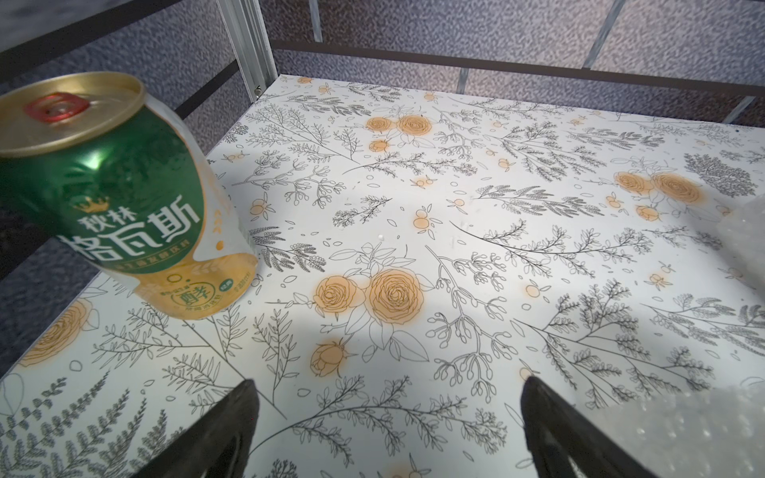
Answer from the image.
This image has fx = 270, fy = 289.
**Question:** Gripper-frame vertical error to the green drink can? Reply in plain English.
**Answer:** Offset is 2.2 inches up.

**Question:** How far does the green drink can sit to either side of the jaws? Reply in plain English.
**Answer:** Just about 3.8 inches left.

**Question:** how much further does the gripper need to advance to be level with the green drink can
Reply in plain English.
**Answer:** Around 1.2 inches to go.

